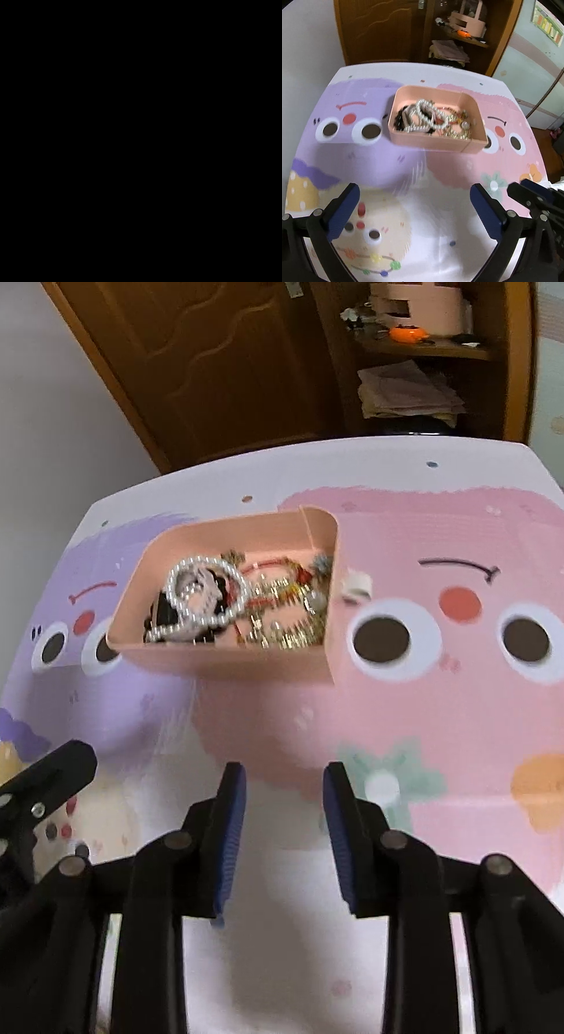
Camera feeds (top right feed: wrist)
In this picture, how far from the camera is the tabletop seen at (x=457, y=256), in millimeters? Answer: Roughly 155 mm from the viewpoint.
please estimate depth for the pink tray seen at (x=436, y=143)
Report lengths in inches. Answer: I'd say 9.1 in.
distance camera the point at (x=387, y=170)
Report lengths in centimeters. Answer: It's roughly 22.0 cm from the lens.
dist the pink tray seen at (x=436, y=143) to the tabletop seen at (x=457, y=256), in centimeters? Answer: Around 20.5 cm.
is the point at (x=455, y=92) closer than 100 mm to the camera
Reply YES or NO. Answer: NO
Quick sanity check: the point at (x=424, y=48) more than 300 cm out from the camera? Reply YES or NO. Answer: NO
